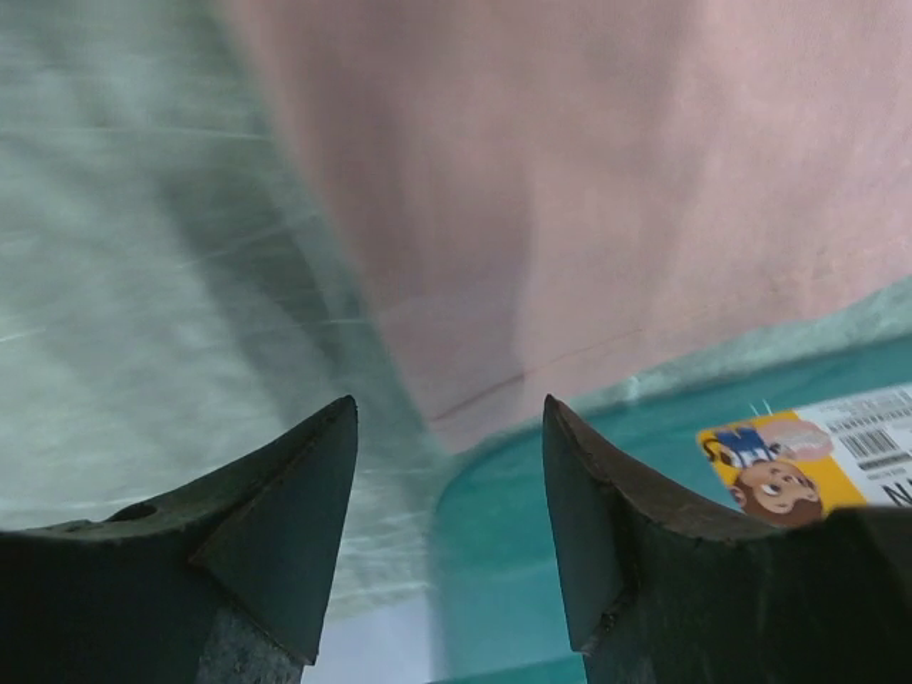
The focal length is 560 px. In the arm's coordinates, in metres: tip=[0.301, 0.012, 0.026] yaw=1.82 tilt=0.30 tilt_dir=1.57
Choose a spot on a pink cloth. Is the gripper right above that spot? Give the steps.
Pink cloth: at (577, 191)
Spot straight below the gripper: (432, 360)
Gap right in the picture ≈ 0.037 m
Gap up in the picture ≈ 0.052 m
Picture right, in the arm's axes = (cos(yaw), sin(yaw)) = (cos(1.82), sin(1.82)) = (-0.247, 0.969)
Picture up, in the arm's axes = (-sin(yaw), cos(yaw)) = (-0.969, -0.247)
Move = gap right * picture right + gap up * picture up = 0.037 * (-0.247, 0.969) + 0.052 * (-0.969, -0.247) = (-0.060, 0.023) m
Goal = tip + move = (0.301, 0.012) + (-0.060, 0.023) = (0.241, 0.035) m
Distance to move = sqrt((-0.060)^2 + 0.023^2) = 0.064 m
Lined up (within 0.02 m)? 0.064 >= 0.02, so no
